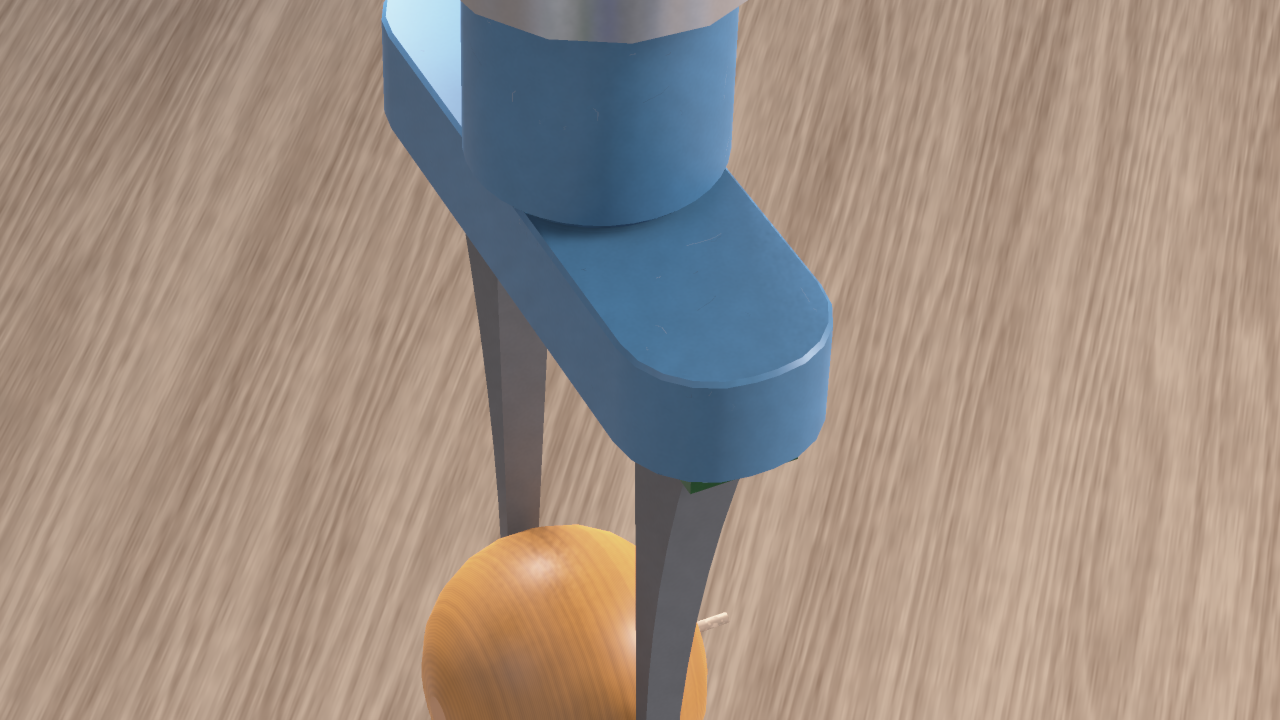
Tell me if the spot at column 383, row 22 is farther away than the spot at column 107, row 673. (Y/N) N
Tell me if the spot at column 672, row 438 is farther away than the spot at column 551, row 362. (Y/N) N
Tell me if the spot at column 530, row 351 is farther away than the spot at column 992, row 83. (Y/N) N
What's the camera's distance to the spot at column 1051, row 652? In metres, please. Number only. 1.91
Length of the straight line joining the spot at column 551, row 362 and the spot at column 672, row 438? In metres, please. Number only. 1.47
